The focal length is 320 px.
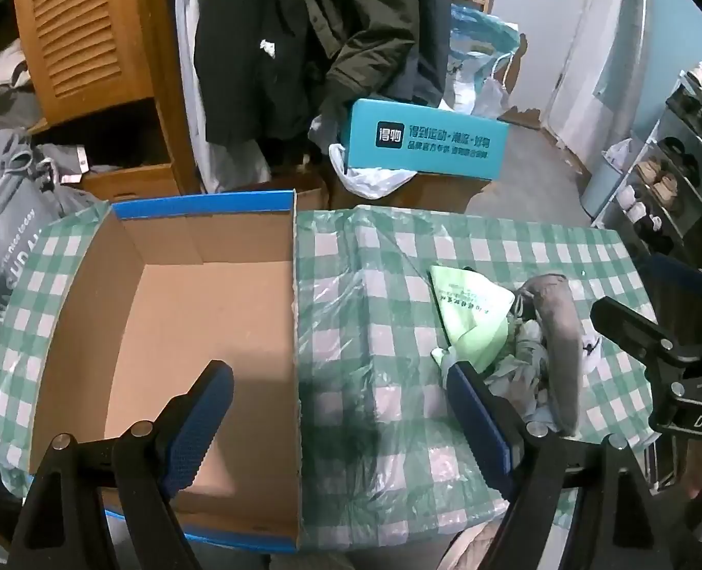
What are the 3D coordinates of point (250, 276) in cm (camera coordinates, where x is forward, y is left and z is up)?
(37.1, 12.3, 1.0)

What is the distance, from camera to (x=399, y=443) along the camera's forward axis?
0.27m

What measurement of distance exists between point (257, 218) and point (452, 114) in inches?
17.55

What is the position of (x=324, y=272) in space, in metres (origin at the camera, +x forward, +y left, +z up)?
(0.381, 0.033, 0.015)

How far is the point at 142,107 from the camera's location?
609 mm

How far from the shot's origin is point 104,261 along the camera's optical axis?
0.888 feet

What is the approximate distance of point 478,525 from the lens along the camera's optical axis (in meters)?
0.25

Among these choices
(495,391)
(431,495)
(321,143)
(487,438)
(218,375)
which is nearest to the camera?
(487,438)

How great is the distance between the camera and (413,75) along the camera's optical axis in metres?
0.51

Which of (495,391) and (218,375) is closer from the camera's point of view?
(218,375)

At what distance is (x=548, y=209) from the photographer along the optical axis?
112.1 centimetres

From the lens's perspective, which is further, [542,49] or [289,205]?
[542,49]

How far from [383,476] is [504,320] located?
8.77 inches

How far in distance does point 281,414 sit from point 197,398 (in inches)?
8.94

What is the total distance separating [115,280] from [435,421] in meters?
0.39

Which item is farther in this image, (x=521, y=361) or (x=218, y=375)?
(x=521, y=361)

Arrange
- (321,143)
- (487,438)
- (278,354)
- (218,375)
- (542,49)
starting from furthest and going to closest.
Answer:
(542,49) > (321,143) > (278,354) > (218,375) > (487,438)

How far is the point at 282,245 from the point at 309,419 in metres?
0.20

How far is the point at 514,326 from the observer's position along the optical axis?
0.35m

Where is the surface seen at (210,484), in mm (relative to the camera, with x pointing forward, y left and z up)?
(232, 130, -190)

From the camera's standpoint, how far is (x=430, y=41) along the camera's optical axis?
43.8 centimetres

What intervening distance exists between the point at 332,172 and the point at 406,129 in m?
0.28

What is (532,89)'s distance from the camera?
1.35 metres
